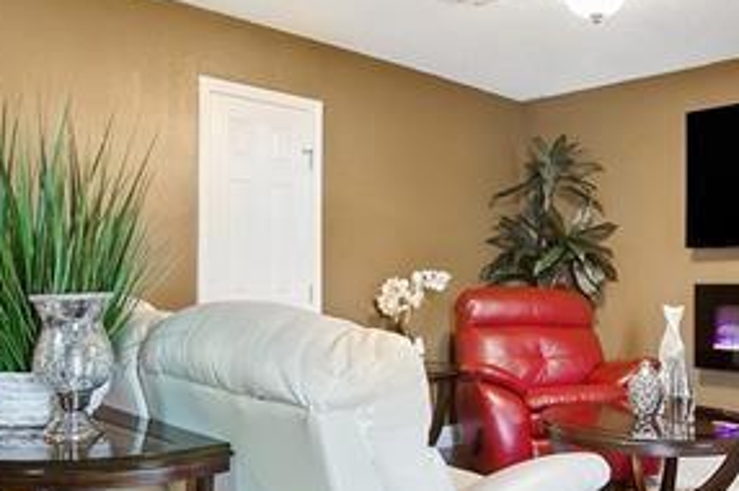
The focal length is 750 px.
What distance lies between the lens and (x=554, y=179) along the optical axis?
17.2 ft

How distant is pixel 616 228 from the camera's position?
504 centimetres

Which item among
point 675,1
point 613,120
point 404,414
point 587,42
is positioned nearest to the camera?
point 404,414

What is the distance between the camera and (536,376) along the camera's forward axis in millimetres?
4096

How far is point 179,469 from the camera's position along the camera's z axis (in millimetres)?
1591

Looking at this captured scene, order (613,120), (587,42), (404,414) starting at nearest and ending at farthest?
1. (404,414)
2. (587,42)
3. (613,120)

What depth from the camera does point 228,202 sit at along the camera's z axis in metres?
4.13

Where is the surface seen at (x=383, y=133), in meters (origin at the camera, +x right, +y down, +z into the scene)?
(0.12, -0.71, 4.86)

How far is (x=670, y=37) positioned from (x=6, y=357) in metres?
3.70

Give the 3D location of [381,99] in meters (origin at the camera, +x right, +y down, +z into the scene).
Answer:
(0.10, -0.92, 4.85)

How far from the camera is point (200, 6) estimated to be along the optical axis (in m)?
4.02

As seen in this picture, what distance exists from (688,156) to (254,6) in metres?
2.77

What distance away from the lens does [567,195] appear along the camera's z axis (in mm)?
5334

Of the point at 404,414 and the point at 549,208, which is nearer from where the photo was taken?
the point at 404,414

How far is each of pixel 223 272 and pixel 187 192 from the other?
18.1 inches

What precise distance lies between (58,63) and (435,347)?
2831 millimetres

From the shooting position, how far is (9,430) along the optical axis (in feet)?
6.32

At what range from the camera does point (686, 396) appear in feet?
9.26

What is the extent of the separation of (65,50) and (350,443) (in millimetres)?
2804

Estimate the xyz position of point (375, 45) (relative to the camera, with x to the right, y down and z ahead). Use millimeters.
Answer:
(65, -1179, 4555)

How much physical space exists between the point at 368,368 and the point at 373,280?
11.0 feet

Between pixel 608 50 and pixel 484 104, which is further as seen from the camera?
pixel 484 104
